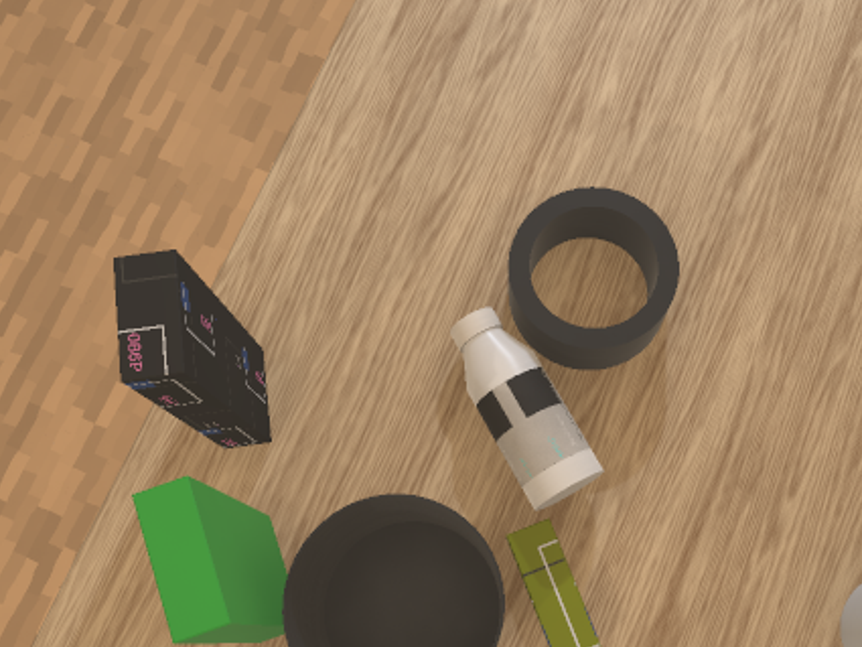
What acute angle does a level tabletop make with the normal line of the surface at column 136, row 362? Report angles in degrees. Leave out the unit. 90
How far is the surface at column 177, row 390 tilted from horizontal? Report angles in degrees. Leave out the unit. 90
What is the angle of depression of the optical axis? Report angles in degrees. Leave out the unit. 71
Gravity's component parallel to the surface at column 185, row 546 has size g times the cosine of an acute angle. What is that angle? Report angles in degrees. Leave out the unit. 90
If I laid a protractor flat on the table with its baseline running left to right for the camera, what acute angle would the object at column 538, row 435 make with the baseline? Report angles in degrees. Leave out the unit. 62
